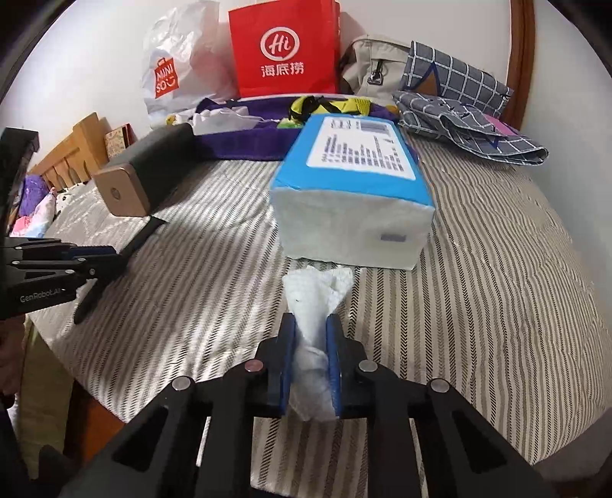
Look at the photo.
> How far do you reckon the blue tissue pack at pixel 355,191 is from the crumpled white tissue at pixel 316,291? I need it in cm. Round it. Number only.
6
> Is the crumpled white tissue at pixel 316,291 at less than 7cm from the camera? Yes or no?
No.
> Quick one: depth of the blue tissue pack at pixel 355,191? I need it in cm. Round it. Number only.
11
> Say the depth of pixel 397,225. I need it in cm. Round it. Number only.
12
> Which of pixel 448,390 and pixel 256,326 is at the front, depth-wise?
pixel 448,390
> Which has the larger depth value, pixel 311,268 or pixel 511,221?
pixel 511,221
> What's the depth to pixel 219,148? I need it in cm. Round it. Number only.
26
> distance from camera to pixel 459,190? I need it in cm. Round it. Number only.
22
